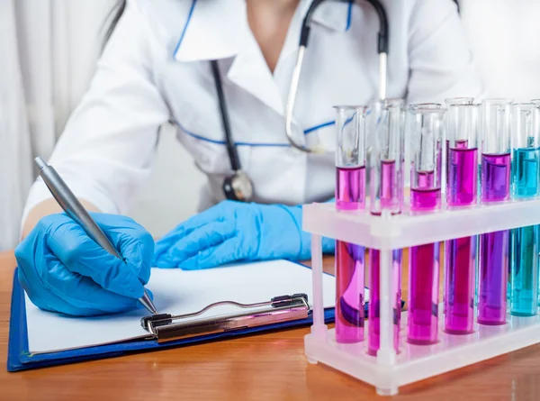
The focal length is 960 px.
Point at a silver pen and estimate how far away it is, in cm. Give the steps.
Position in the image: (81, 216)
Opposite edges: (36, 159), (157, 314)
Apparent size = sqrt((157 - 36)^2 + (314 - 159)^2) = 197 px
Real size: about 12.3 cm
Distance = focal length * real size / apparent size = 960 * 12.3 / 197 = 59.9 cm
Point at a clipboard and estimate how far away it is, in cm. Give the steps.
Position in the image: (166, 329)
Opposite edges: (10, 348), (366, 305)
Apparent size = sqrt((366 - 10)^2 + (348 - 305)^2) = 359 px
Real size: about 20.6 cm
Distance = focal length * real size / apparent size = 960 * 20.6 / 359 = 55.1 cm
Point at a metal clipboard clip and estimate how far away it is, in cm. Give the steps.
Position in the image: (227, 321)
Opposite edges: (144, 328), (308, 306)
Apparent size = sqrt((308 - 144)^2 + (328 - 306)^2) = 165 px
Real size: about 9.6 cm
Distance = focal length * real size / apparent size = 960 * 9.6 / 165 = 55.9 cm
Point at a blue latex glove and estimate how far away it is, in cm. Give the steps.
Position in the image: (237, 237)
Opposite edges: (156, 246), (332, 241)
Apparent size = sqrt((332 - 156)^2 + (246 - 241)^2) = 176 px
Real size: about 14.0 cm
Distance = focal length * real size / apparent size = 960 * 14.0 / 176 = 76.4 cm
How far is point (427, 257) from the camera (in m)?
0.508
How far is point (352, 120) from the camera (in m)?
0.509
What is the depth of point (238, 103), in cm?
96.3
